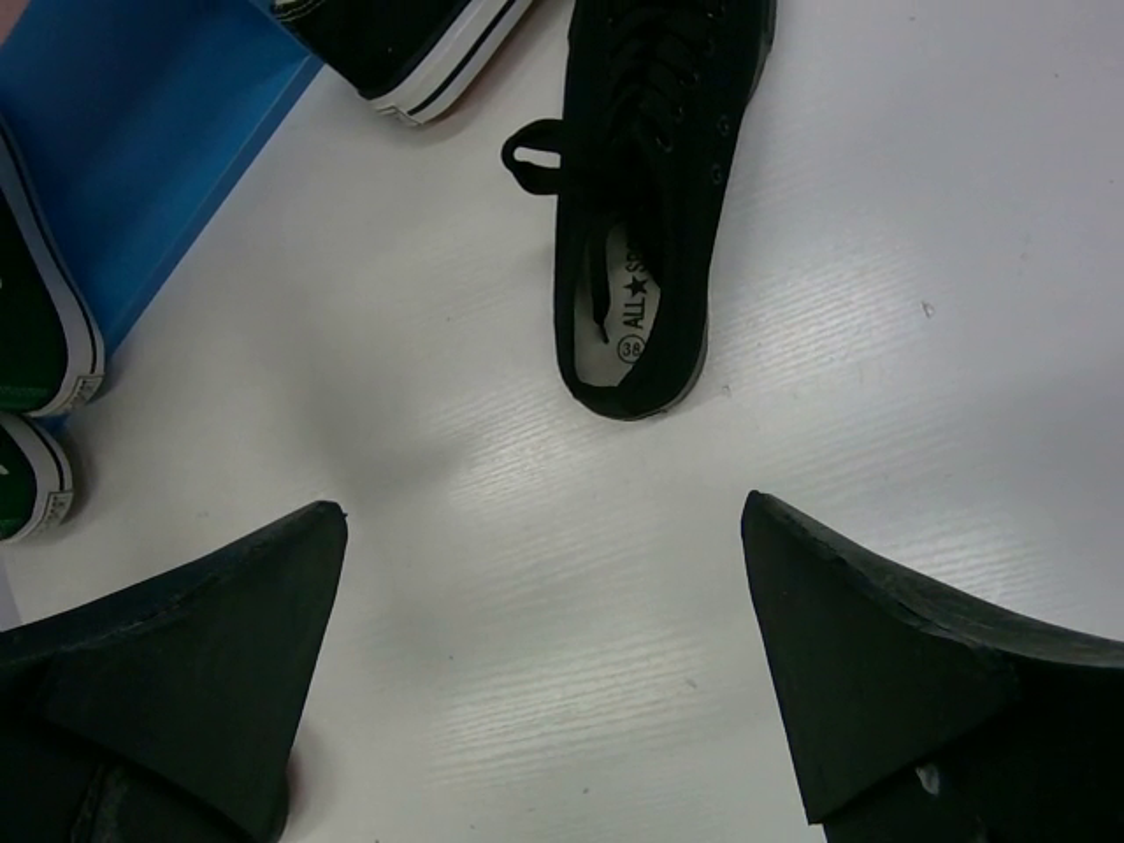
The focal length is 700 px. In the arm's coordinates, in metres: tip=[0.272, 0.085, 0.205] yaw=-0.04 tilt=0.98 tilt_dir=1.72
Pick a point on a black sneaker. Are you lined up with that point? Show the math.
Black sneaker: at (661, 74)
Going straight down, the gripper lands at: (658, 496)
Offset right in the picture ≈ 0.014 m
Offset up in the picture ≈ 0.164 m
Picture right, in the arm's axes = (cos(yaw), sin(yaw)) = (cos(-0.04), sin(-0.04)) = (0.999, -0.040)
Picture up, in the arm's axes = (-sin(yaw), cos(yaw)) = (0.040, 0.999)
Move = offset right × picture right + offset up × picture up = 0.014 × (0.999, -0.040) + 0.164 × (0.040, 0.999) = (0.021, 0.163) m
Target = tip + move = (0.272, 0.085) + (0.021, 0.163) = (0.293, 0.248) m
Length of the move = √(0.021² + 0.163²) = 0.164 m
Lined up (within 0.02 m)? 0.164 ≥ 0.02, so no
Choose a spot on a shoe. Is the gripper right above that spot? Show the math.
Shoe: at (411, 53)
Going straight down, the gripper lands at: (658, 496)
Offset right in the picture ≈ -0.097 m
Offset up in the picture ≈ 0.198 m
Picture right, in the arm's axes = (cos(yaw), sin(yaw)) = (cos(-0.04), sin(-0.04)) = (0.999, -0.040)
Picture up, in the arm's axes = (-sin(yaw), cos(yaw)) = (0.040, 0.999)
Move = offset right × picture right + offset up × picture up = -0.097 × (0.999, -0.040) + 0.198 × (0.040, 0.999) = (-0.089, 0.202) m
Target = tip + move = (0.272, 0.085) + (-0.089, 0.202) = (0.183, 0.287) m
Length of the move = √((-0.089)² + 0.202²) = 0.221 m
Lined up (within 0.02 m)? 0.221 ≥ 0.02, so no
